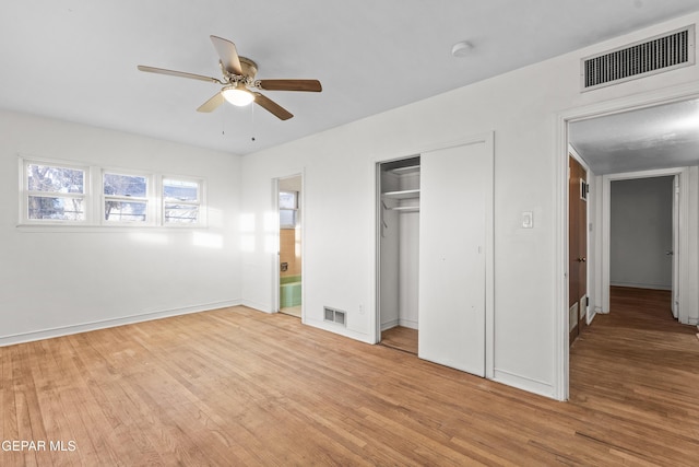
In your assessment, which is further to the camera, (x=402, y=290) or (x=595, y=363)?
(x=402, y=290)

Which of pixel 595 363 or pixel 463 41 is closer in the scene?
pixel 463 41

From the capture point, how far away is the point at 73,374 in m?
3.01

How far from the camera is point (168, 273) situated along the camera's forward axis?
5.08 meters

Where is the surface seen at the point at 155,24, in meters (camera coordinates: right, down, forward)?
(-1.32, -1.42, 2.20)

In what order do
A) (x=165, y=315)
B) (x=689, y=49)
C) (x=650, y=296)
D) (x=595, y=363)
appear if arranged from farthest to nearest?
(x=650, y=296)
(x=165, y=315)
(x=595, y=363)
(x=689, y=49)

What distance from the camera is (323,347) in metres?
3.72

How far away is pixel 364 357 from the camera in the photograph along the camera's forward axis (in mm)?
3422

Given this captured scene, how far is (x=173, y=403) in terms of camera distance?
251 centimetres

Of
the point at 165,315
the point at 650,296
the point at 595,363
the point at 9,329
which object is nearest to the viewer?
the point at 595,363

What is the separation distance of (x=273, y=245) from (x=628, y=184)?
331 inches

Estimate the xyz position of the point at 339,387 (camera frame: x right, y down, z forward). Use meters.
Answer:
(-0.09, 1.31, 2.74)

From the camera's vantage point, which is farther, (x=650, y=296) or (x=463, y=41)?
(x=650, y=296)

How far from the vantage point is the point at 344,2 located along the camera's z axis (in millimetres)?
1979

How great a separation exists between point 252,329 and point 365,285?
1.72 meters

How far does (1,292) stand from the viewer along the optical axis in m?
3.76

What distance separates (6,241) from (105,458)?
348cm

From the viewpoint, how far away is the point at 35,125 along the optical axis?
400 cm

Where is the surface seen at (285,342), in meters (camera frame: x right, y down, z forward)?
(-0.77, 1.31, 3.87)

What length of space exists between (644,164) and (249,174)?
635 centimetres

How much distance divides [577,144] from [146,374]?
17.4 feet

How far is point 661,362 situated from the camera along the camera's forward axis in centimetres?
325

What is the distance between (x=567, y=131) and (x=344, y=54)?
6.14 ft
